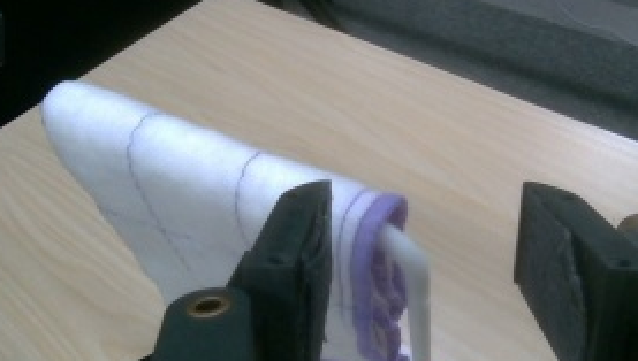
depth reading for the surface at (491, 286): 12.6 inches.
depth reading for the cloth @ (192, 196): 6.4 inches.
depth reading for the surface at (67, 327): 14.3 inches.
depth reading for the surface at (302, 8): 61.9 inches.
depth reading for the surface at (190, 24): 23.2 inches.
